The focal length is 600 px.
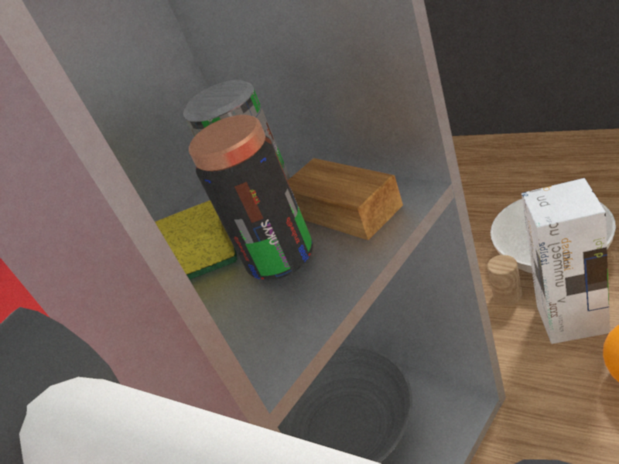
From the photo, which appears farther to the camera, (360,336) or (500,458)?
(360,336)

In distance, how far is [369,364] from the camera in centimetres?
77.2

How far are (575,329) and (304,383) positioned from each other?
1.527ft

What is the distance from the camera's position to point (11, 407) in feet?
0.707

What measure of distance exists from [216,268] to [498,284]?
43.7 centimetres

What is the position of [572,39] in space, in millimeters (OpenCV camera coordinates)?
(434, -319, 992)

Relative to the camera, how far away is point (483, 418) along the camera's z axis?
0.694m

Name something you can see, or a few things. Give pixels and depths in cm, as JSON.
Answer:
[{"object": "cylinder", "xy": [504, 280], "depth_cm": 80.1}, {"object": "box", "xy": [569, 260], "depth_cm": 67.5}, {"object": "block", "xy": [345, 197], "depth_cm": 49.8}, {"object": "jar", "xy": [251, 196], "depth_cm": 44.4}]

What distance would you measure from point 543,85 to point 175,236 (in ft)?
2.626

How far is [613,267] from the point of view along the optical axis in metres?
0.824

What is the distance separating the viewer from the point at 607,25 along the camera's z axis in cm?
95.6

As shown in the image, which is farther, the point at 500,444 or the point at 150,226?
the point at 500,444

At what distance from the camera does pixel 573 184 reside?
683 mm

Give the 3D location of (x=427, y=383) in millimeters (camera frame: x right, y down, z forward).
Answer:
(148, 190, 756)

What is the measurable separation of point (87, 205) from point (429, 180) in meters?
0.327

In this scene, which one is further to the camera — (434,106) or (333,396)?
(333,396)

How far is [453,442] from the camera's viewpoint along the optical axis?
0.683 metres

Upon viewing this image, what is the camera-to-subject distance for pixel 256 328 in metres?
0.461
